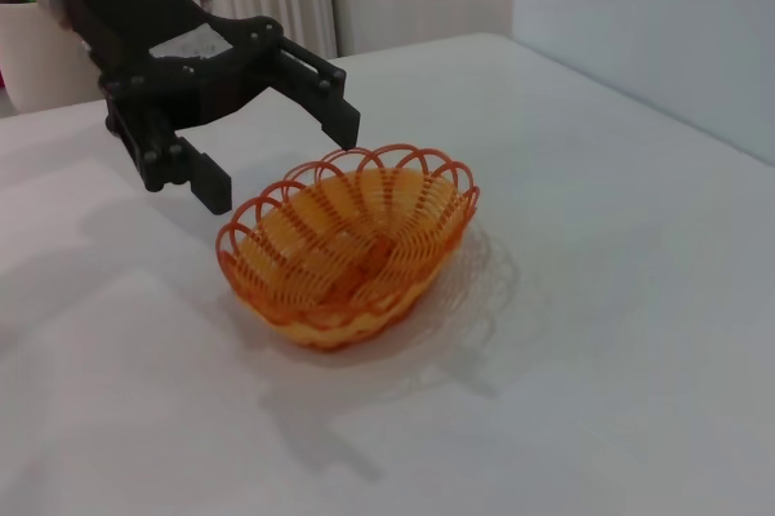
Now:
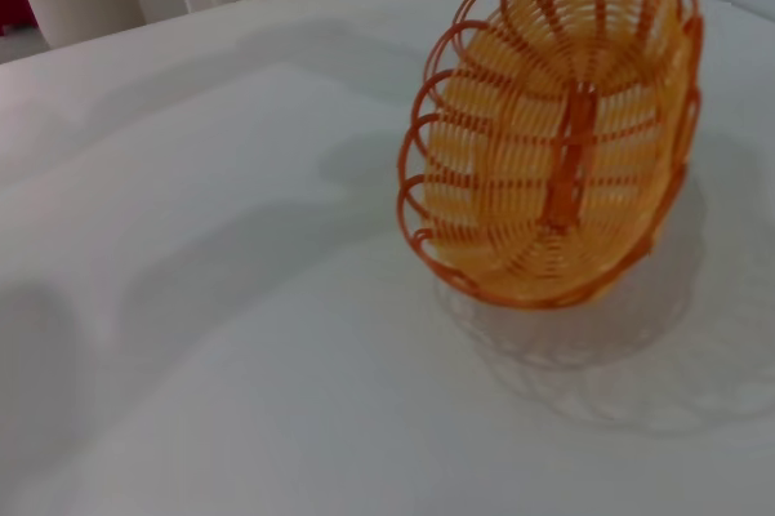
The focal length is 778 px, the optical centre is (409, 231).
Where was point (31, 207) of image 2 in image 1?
[1, 261]
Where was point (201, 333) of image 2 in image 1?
[163, 390]
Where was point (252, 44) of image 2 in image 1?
[226, 120]
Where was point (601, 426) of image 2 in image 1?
[536, 491]
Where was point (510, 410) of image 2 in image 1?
[453, 474]
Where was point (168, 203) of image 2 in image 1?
[136, 265]
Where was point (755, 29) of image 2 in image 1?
[689, 139]
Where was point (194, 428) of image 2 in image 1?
[151, 480]
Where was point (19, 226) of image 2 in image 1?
out of view
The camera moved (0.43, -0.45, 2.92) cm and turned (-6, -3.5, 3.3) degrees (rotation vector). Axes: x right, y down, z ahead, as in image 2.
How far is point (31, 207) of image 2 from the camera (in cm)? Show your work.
In image 1: (1, 261)
Lens distortion: small
Without the rotation = (1, 261) rotated by (6, 3.5, -3.3) degrees = (60, 201)
Parallax in x = 60 − 31 = 29 px
Pixels from centre = 60 − 409 = -349 px
Depth = (focal length × move right − pixels from centre × move ahead) ÷ parallax = (778 × 0.43 − (-349) × 2.92) ÷ 29 = (334.54 − (-1019.08)) ÷ 29 = 1353.62 ÷ 29 = 46.7 cm
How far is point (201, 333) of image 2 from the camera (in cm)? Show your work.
In image 1: (163, 390)
Lens distortion: small
Without the rotation = (163, 390) rotated by (6, 3.5, -3.3) degrees = (225, 317)
Parallax in x = 225 − 201 = 24 px
Pixels from centre = 225 − 409 = -184 px
Depth = (focal length × move right − pixels from centre × move ahead) ÷ parallax = (778 × 0.43 − (-184) × 2.92) ÷ 24 = (334.54 − (-537.28)) ÷ 24 = 871.82 ÷ 24 = 36.3 cm
